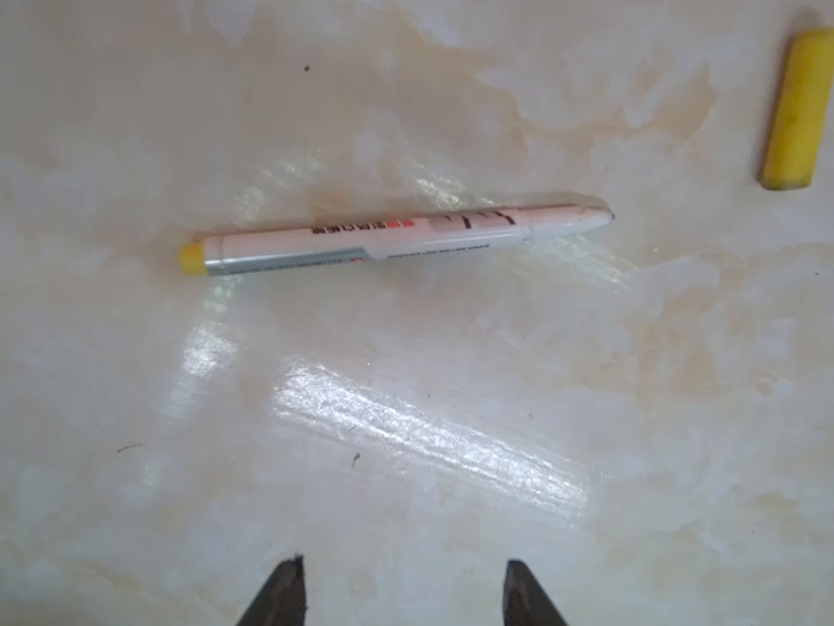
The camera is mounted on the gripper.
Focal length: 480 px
How far past the fingertips, in the pointing direction, is the yellow-ended pen seen at (395, 239)? A rough figure will do.
Approximately 7 centimeters.

gripper pushed 4 centimeters where it points... still short of the yellow cap seen at (802, 107)? (yes/no)
Yes.

Camera view: the yellow cap seen at (802, 107) left or right of the gripper?
Right.

Robot, how far up or down in your own frame do you need to shift to line up with the yellow cap seen at (802, 107)? A rough figure will do.
Up 7 centimeters.

Homework: in the wrist camera image, how far above or below the gripper axis is the yellow-ended pen seen at (395, 239)? A rough figure will do.
Up 4 centimeters.

